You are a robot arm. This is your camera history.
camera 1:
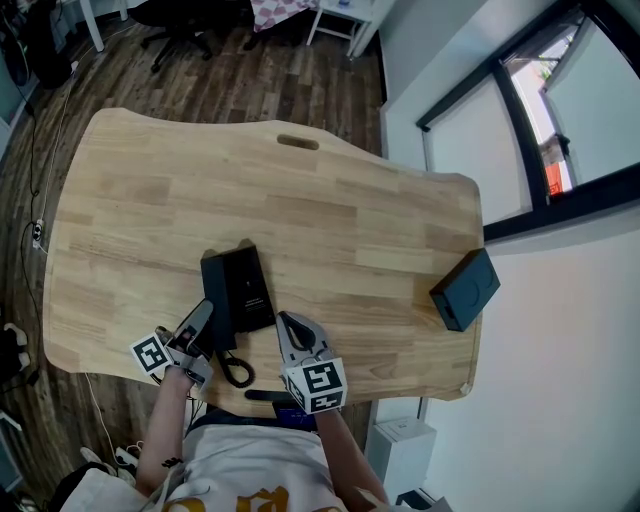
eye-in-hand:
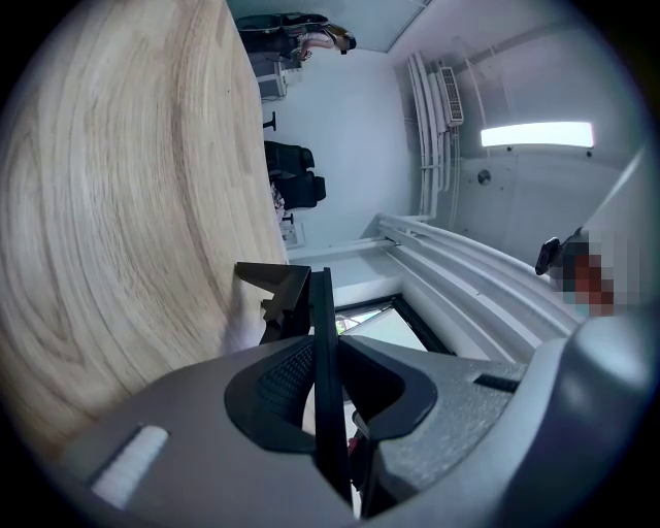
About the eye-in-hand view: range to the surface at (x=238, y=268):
18 centimetres
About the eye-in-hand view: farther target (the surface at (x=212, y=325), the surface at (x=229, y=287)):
The surface at (x=229, y=287)
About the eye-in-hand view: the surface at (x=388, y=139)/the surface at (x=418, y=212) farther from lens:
The surface at (x=418, y=212)
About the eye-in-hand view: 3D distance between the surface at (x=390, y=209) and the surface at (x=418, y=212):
61 centimetres
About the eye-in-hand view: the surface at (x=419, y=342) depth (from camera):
125 centimetres
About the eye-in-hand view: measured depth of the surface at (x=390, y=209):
253 centimetres
